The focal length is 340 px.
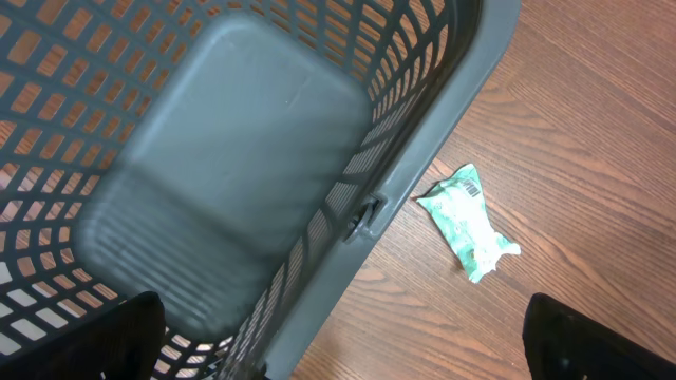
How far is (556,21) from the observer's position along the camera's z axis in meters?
0.445

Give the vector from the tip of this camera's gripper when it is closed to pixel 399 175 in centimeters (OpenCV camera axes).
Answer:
(2.8, -4.1, 6.2)

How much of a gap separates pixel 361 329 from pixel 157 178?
1.035ft

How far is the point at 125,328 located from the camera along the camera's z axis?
8.0cm

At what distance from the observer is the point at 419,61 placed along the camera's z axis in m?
0.255

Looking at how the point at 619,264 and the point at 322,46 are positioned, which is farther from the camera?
the point at 619,264

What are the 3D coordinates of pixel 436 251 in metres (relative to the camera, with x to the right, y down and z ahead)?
(0.124, 0.077, 0.438)

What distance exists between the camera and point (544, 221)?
0.439 metres

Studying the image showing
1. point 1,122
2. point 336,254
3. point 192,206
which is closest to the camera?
point 336,254

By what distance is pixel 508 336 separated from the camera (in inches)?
17.15

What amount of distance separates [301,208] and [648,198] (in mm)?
447

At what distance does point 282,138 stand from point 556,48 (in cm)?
37.4

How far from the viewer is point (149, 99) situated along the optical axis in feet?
1.305

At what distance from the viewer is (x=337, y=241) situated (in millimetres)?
167

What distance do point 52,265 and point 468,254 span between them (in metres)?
0.483

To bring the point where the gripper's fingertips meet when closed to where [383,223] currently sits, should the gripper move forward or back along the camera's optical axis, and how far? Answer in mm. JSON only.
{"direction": "forward", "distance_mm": 63}

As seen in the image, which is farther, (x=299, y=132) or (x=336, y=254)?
(x=299, y=132)

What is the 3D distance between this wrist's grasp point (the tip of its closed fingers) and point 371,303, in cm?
36.1

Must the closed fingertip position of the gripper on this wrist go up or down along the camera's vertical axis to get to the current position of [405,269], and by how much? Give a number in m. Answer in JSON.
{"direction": "down", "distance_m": 0.066}

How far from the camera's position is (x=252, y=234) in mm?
417

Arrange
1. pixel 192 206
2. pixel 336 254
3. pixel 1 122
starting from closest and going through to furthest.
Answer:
pixel 336 254
pixel 1 122
pixel 192 206

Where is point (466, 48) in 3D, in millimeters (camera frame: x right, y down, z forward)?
(59, -67, 160)

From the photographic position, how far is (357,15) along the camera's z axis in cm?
28.0

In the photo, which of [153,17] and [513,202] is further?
[513,202]

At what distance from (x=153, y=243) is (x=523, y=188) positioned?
0.468m

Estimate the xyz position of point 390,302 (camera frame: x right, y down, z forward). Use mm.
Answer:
(64, 142, 437)
